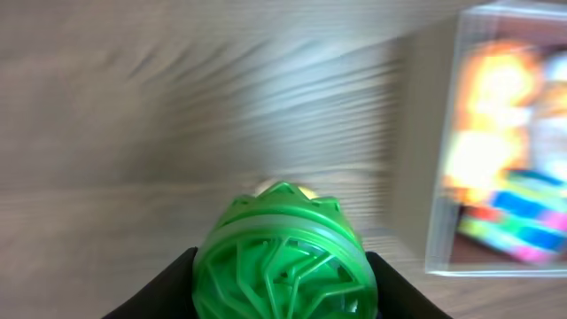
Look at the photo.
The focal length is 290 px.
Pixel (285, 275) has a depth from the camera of 7.4 centimeters.
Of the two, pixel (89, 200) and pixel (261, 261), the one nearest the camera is pixel (261, 261).
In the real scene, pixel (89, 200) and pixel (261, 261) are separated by 26.5 centimeters, point to point.
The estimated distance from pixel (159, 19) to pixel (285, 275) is 25.1 centimeters.
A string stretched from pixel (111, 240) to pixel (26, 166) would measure 10.0 centimeters.
